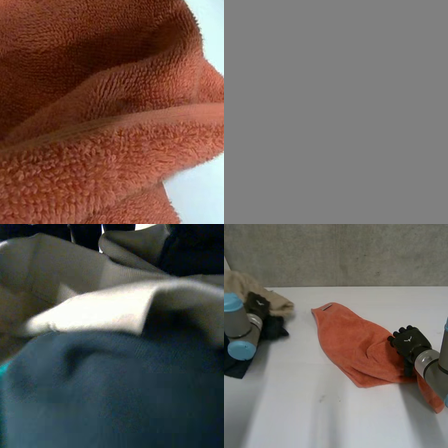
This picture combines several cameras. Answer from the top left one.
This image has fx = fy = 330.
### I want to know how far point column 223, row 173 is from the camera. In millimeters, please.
249 millimeters

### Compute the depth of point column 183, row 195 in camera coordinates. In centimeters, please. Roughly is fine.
21 centimeters

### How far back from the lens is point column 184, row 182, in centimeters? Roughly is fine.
22 centimeters

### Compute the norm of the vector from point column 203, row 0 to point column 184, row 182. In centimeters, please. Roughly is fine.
27 centimeters

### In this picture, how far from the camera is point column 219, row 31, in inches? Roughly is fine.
15 inches

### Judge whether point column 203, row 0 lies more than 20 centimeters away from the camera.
yes

